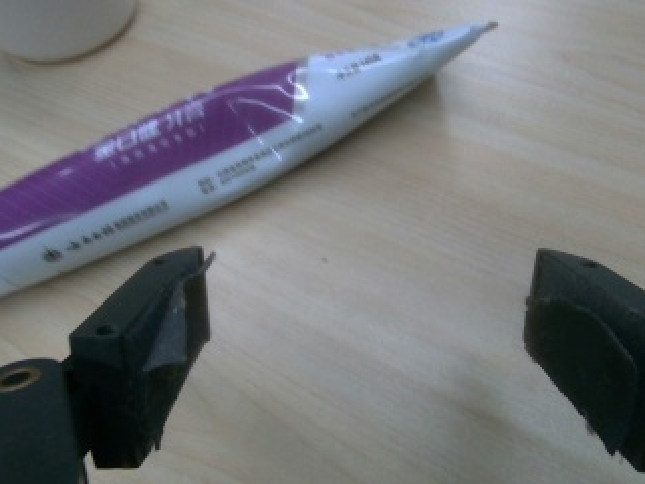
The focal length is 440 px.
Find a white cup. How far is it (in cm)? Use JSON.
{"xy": [45, 31], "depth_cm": 18.9}
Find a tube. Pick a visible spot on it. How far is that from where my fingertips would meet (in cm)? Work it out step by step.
Where the fingertips would meet: at (360, 267), depth: about 11.2 cm
Tube: at (208, 148), depth: about 14.3 cm
Forward = object depth - fingertip depth = 14.3 - 11.2 = 3.1 cm
Right of the fingertips: about -4.7 cm
Down from the fingertips: about -3.7 cm
Distance = sqrt(forward^2 + right^2 + down^2) = sqrt(3.1^2 + (-4.7)^2 + (-3.7)^2) = 6.7 cm
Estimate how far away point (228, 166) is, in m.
0.14
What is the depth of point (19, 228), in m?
0.13
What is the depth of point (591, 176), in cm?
15.6
